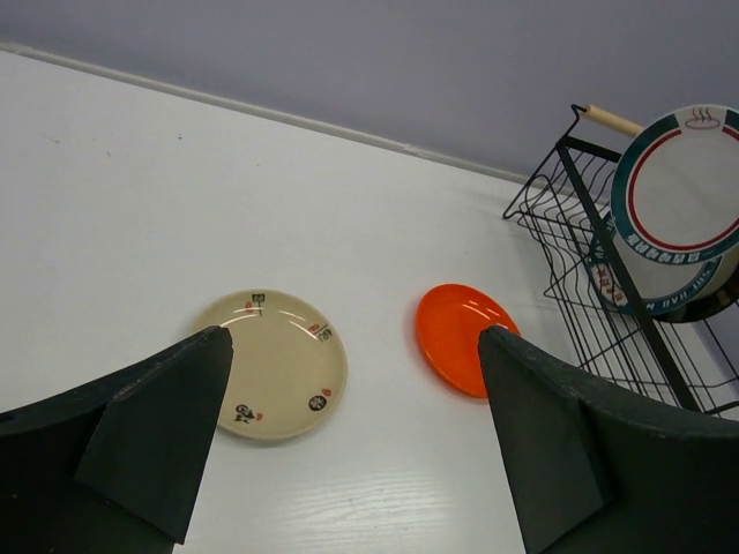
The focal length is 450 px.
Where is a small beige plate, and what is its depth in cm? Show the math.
Position in the image: (289, 368)
Endpoints: (257, 290), (293, 436)
Apparent span = sqrt((293 - 257)**2 + (436 - 290)**2) = 150 px
Actual span ~ 14.8 cm
Depth = focal length * actual span / apparent span = 450 * 14.8 / 150 = 44.4 cm
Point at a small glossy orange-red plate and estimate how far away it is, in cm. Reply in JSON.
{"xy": [455, 312], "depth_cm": 56.1}
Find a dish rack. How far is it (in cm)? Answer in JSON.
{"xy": [701, 374], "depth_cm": 70.0}
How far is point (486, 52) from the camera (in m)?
0.647
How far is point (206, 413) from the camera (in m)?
0.128
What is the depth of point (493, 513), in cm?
42.9
